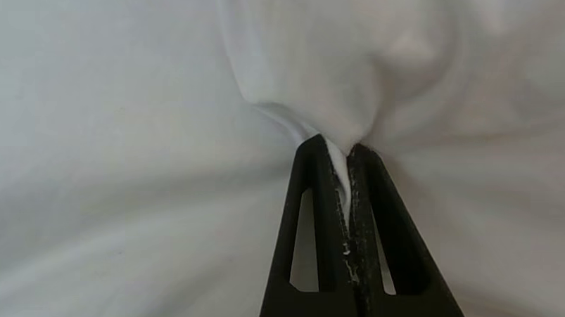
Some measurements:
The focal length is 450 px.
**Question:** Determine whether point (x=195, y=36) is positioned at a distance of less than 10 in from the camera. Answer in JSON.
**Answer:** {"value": true}

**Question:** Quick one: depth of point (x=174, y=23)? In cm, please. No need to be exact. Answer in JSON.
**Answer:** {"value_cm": 16}

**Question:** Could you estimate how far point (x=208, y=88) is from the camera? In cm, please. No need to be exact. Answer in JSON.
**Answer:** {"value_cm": 16}

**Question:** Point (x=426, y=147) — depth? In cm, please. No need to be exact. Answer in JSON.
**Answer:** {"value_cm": 15}

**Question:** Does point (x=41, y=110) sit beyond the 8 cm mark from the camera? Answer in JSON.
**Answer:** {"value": true}

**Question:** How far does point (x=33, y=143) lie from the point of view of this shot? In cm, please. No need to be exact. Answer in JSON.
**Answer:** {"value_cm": 16}

